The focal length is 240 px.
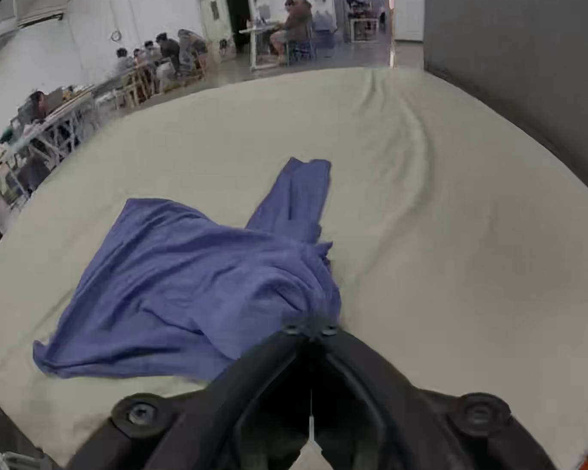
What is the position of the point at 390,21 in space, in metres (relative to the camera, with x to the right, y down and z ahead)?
(2.606, -5.813, 4.558)

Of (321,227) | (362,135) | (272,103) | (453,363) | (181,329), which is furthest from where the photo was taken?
(272,103)

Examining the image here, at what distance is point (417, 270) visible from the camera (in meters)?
0.279

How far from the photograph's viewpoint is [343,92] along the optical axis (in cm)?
72.6

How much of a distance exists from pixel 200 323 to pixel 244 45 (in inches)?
293.55

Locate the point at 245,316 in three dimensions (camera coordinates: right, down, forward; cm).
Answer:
(-3.5, 5.9, 16.9)

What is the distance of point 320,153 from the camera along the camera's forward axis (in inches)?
18.83

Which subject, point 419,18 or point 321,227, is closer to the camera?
point 321,227

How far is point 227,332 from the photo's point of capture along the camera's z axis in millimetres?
164

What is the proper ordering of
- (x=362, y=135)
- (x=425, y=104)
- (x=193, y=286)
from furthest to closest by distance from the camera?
(x=425, y=104) → (x=362, y=135) → (x=193, y=286)

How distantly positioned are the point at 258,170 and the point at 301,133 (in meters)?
0.167

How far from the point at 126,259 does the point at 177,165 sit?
29.2 centimetres

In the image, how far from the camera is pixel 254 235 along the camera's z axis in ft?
1.058

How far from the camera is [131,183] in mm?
535

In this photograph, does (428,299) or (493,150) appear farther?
(493,150)

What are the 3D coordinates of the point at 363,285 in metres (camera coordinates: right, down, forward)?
(0.081, 0.062, 0.280)

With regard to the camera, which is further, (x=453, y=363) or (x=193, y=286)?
(x=193, y=286)

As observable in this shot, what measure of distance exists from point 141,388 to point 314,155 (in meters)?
0.488

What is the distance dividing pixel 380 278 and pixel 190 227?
28.6cm

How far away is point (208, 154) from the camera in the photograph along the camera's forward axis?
1.819 ft

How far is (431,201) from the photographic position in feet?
1.136

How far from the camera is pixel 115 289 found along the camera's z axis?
0.306 metres

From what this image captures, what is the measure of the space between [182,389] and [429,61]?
1.417 meters
